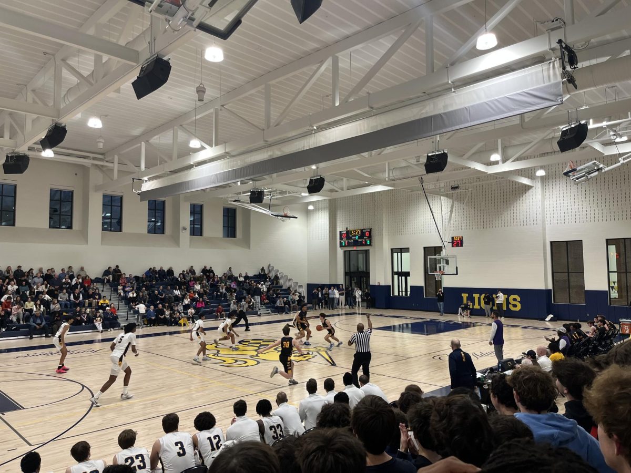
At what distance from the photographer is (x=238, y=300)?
27.6 meters

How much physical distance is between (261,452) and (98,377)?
11845 millimetres

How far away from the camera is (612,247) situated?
69.6 feet

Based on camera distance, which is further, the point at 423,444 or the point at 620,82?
the point at 620,82

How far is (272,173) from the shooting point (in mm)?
13047

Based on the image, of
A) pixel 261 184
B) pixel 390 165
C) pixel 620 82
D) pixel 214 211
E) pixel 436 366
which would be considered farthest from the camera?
pixel 214 211

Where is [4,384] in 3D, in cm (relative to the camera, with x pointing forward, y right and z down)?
(1103, -772, 367)

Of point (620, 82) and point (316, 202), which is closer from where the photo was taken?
point (620, 82)

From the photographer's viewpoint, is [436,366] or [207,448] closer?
[207,448]

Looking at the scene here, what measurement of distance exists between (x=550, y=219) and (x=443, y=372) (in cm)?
1490

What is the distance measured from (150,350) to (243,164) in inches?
295

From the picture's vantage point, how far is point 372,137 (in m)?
10.5

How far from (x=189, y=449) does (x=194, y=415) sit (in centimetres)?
358

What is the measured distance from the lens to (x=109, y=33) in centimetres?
1048

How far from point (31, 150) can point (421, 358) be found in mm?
19831

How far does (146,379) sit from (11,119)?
10209mm

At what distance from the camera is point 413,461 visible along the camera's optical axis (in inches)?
131

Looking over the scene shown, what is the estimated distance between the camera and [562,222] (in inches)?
884

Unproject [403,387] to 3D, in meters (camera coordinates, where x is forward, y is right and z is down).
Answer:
(10.16, 2.00, 3.45)

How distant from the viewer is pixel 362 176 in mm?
20562

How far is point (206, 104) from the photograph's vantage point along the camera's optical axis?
14.3 m

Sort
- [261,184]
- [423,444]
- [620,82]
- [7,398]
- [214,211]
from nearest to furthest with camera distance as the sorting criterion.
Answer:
[423,444]
[620,82]
[7,398]
[261,184]
[214,211]

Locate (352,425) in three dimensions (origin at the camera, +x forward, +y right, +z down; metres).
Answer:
(2.72, 0.22, 1.16)
